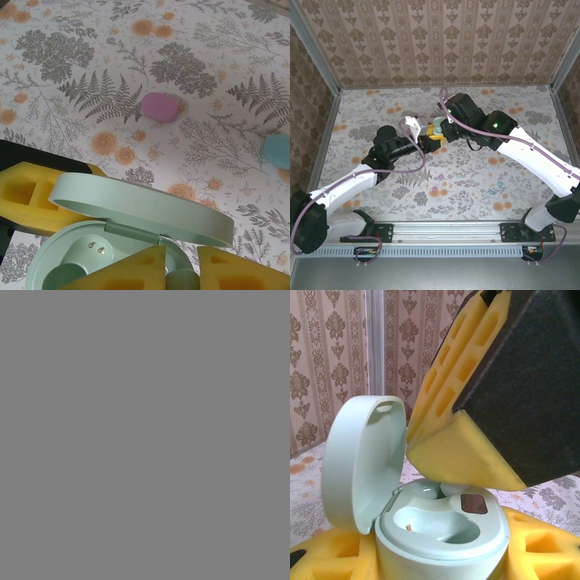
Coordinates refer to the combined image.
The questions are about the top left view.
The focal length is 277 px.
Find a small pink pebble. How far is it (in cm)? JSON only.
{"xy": [161, 106], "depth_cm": 42.7}
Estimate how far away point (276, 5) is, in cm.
54.5
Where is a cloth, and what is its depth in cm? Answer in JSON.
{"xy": [247, 48], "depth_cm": 49.1}
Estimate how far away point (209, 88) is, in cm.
46.4
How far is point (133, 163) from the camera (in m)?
0.422
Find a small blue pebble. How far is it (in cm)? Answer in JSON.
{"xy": [282, 151], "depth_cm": 39.5}
